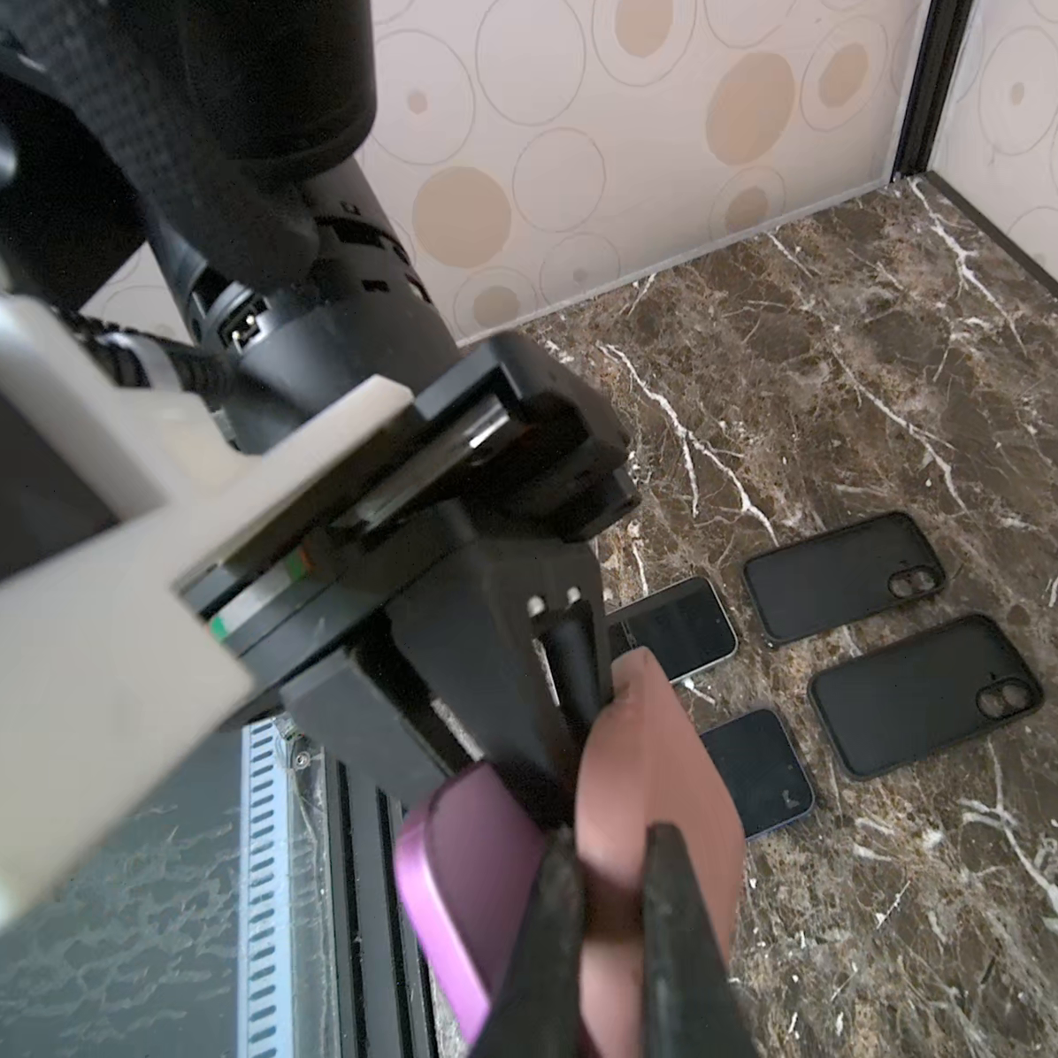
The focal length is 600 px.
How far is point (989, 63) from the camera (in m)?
0.622
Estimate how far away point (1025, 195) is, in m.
0.629
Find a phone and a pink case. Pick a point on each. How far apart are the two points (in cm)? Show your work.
Phone: pixel (948, 684), depth ≈ 42.8 cm
Pink case: pixel (471, 846), depth ≈ 9.8 cm
Difference across the image ≈ 27.0 cm
Depth difference = 42.8 - 9.8 = 33.0 cm
Straight-line distance = √(difference across the image² + depth difference²) = √(27.0² + 33.0²) = 42.6 cm
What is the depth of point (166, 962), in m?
0.415
